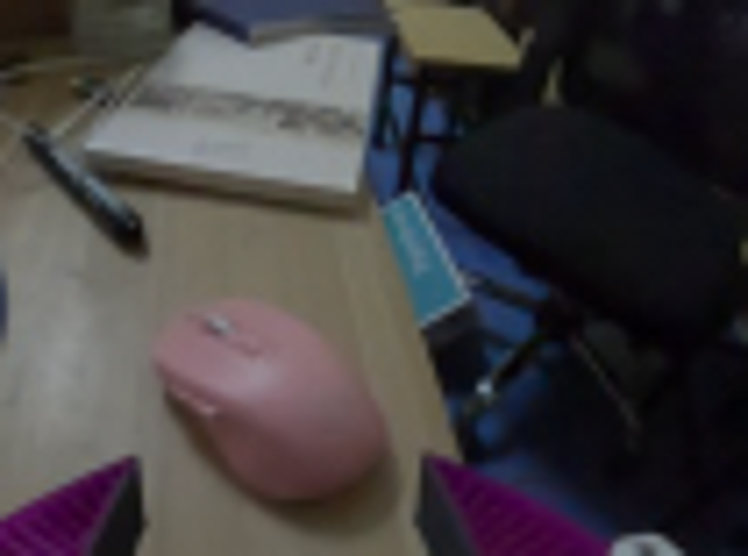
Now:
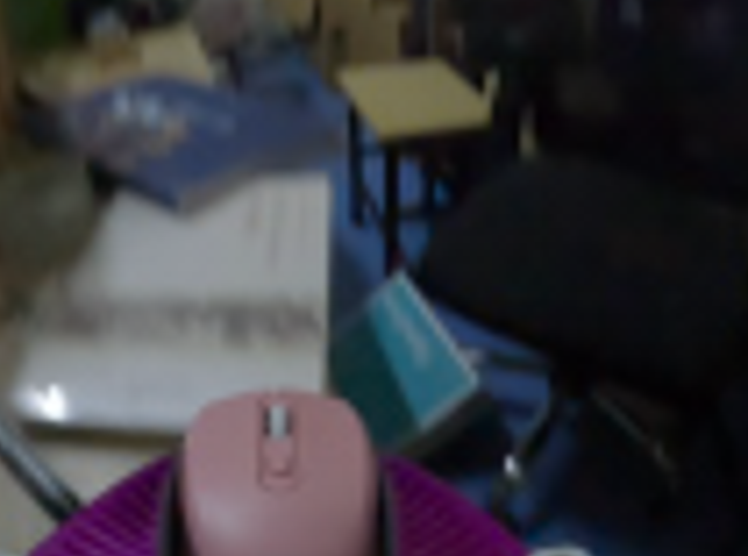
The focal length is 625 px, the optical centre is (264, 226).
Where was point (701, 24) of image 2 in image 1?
[731, 19]
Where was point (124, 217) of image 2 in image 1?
[198, 39]
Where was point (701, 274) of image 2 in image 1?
[692, 236]
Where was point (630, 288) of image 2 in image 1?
[624, 230]
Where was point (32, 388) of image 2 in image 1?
[105, 138]
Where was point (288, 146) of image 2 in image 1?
[347, 13]
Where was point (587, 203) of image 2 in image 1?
[598, 152]
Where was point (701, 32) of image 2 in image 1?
[730, 26]
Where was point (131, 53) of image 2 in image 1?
out of view
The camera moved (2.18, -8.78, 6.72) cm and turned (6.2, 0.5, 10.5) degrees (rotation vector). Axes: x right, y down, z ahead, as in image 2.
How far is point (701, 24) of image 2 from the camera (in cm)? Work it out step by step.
Match in image 1: (731, 19)
Lens distortion: too large to triangulate
Estimated depth ~ 84.4 cm
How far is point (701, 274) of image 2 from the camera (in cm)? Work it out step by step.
Match in image 1: (692, 236)
Lens distortion: too large to triangulate
Estimated depth ~ 73.8 cm
